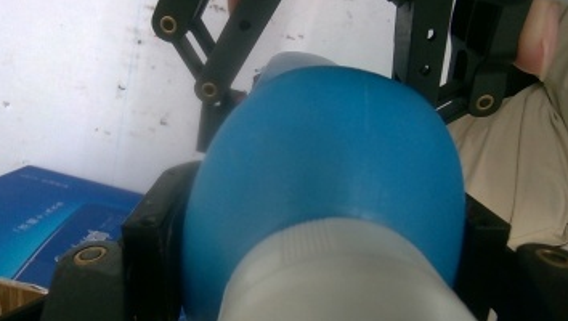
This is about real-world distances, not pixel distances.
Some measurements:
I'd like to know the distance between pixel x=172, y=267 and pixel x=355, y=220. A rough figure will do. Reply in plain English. Pixel x=172, y=267 and pixel x=355, y=220 are 42 millimeters apart.
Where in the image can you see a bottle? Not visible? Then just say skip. x=332, y=170
